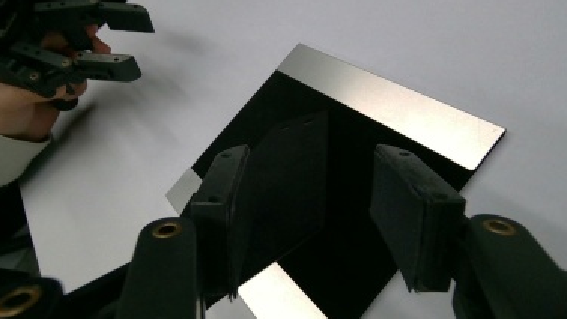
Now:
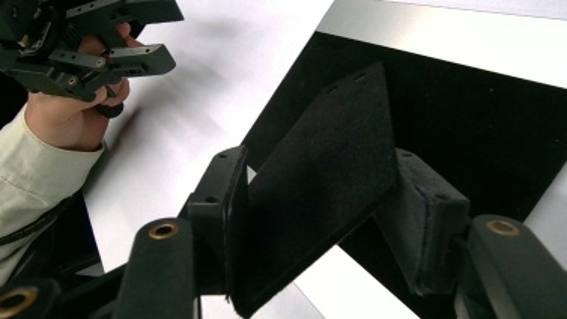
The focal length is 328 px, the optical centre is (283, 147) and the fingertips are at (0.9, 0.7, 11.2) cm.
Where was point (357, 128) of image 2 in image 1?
[301, 171]
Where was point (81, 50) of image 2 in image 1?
[44, 43]
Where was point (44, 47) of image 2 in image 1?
[6, 37]
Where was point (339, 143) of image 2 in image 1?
[285, 181]
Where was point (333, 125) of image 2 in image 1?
[282, 163]
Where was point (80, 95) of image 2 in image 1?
[40, 91]
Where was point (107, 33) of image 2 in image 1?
[74, 31]
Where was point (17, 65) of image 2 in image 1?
out of view
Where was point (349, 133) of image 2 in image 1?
[295, 174]
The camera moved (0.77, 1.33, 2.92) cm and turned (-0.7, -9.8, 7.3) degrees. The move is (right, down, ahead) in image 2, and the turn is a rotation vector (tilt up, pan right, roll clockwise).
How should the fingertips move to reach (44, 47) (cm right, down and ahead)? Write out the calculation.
Same point in image 1: (6, 37)
Lens distortion: small
With the camera's turn undone = (6, 37) rotated by (0.7, 9.8, -7.3) degrees = (80, 74)
Disparity in x = 80 − 44 = 36 px
Pixels from centre = 80 − 283 = -203 px
Depth = (focal length × move right − pixels from centre × move ahead) ÷ disparity = (328 × 0.77 − (-203) × 2.92) ÷ 36 = (252.56 − (-592.76)) ÷ 36 = 845.32 ÷ 36 = 23.5 cm
Right of the camera ≈ -17.4 cm
Down from the camera ≈ -7.2 cm
Offset = (right, down, depth) − fingertips = (-17.4, -7.2, 23.5) − (0.9, 0.7, 11.2) = (-18.3, -7.9, 12.3) cm
Is that point where the fingertips would close? no
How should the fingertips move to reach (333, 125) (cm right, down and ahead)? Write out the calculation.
Same point in image 1: (282, 163)
Lens distortion: small
With the camera's turn undone = (282, 163) rotated by (0.7, 9.8, -7.3) degrees = (340, 156)
Disparity in y = 156 − 125 = 31 px
Pixels from centre = 156 − 147 = 9 px
Depth = (focal length × move down − pixels from centre × move ahead) ÷ disparity = (328 × 1.33 − 9 × 2.92) ÷ 31 = (436.24 − 26.28) ÷ 31 = 409.96 ÷ 31 = 13.2 cm
Right of the camera = (x − centre x) × depth ÷ focal length = (333 − 283) × 13.2 ÷ 328 = 2.0 cm
Down from the camera = (y − centre y) × depth ÷ focal length = (125 − 147) × 13.2 ÷ 328 = -0.9 cm
Offset = (right, down, depth) − fingertips = (2.0, -0.9, 13.2) − (0.9, 0.7, 11.2) = (1.1, -1.6, 2.0) cm
Is that point where the fingertips would close? no
